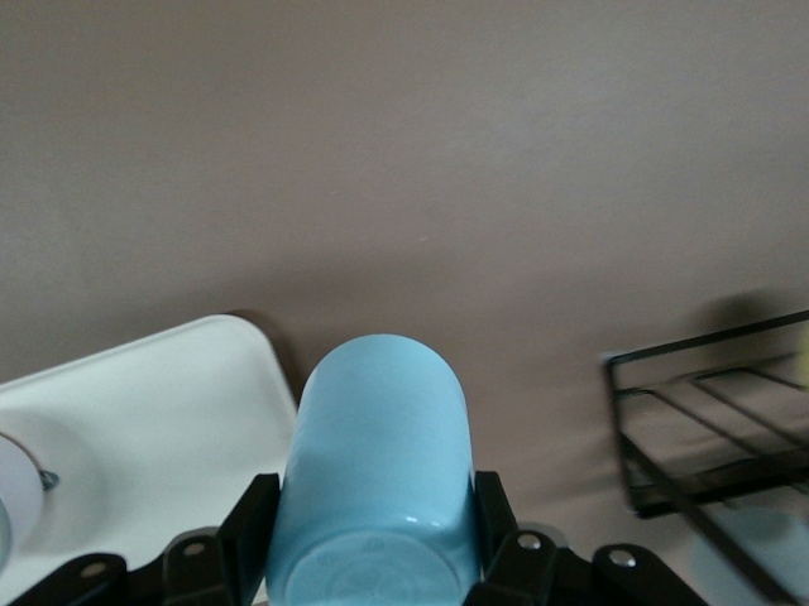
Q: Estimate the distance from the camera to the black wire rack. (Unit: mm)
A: 369 mm.
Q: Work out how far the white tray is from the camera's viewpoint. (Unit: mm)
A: 356 mm.
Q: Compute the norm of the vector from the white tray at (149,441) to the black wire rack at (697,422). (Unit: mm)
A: 409 mm.
